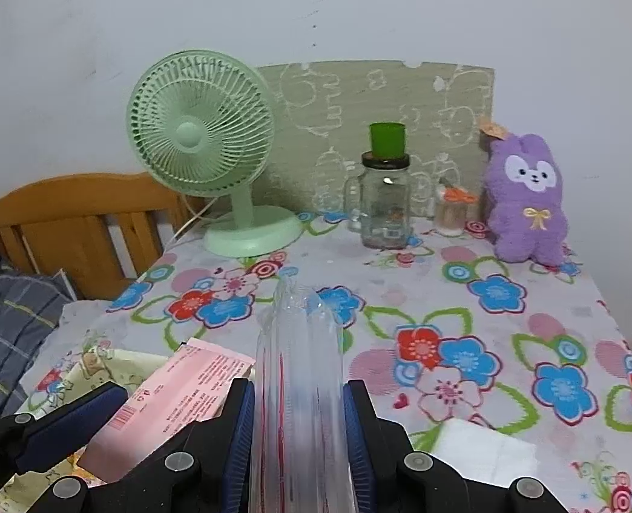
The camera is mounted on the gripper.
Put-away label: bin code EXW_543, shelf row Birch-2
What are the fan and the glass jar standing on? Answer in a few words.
A table with a floral cloth
How far into the scene is the small jar located at [454, 210], counting from the camera, in inches? Answer in a sentence.
From the viewpoint of this photo, the small jar located at [454, 210] is 22.6 inches away.
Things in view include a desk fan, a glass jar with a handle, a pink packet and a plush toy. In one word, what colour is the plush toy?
Purple
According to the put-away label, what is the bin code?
The bin code is EXW_543.
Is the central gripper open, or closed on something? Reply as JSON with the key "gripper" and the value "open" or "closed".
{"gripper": "closed"}
Measure the wooden headboard located at [76, 222] to the pink tissue pack located at [173, 397], straight line. Use inches. Reply in plain English.
Straight-line distance, the wooden headboard located at [76, 222] to the pink tissue pack located at [173, 397]: 35.7 inches.
Give an estimate of the distance between the green desk fan located at [203, 149] and the spot at [13, 495]. Use inches. Answer in a sentence.
The spot at [13, 495] lies at a distance from the green desk fan located at [203, 149] of about 17.2 inches.
what is distance of the green cap located at [387, 142] to the camera
Use inches. Answer in a sentence.
The z-distance from the camera to the green cap located at [387, 142] is 20.0 inches.
